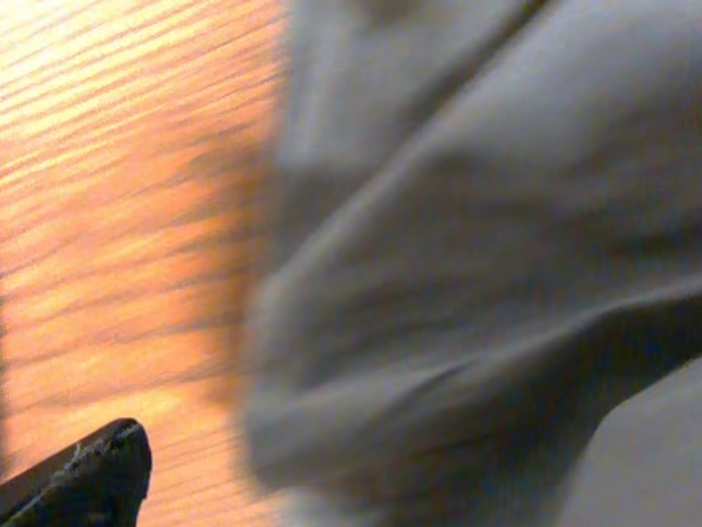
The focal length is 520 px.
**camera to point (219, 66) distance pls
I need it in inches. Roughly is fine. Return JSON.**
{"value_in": 7}

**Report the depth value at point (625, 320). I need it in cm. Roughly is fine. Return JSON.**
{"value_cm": 14}

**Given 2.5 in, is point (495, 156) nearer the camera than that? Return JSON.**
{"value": false}

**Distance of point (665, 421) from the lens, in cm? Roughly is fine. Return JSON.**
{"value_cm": 13}

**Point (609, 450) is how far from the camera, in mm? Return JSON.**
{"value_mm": 132}

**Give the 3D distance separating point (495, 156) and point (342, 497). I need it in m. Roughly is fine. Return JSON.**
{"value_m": 0.10}

